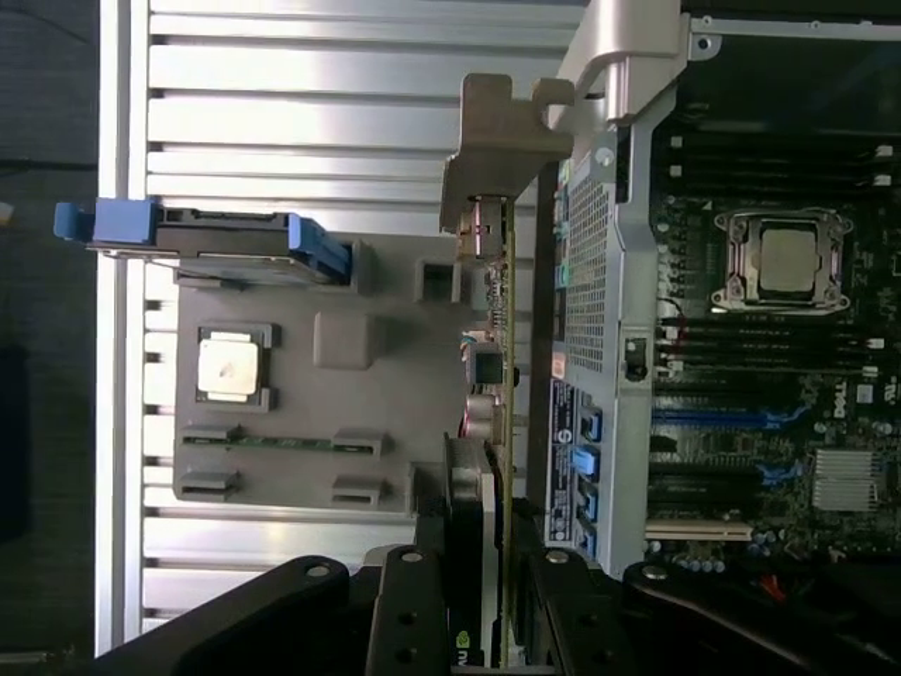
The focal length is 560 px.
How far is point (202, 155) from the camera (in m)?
0.42
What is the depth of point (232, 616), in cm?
8.4
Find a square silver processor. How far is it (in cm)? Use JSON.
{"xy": [783, 259], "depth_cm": 39.4}
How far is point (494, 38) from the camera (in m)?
0.41
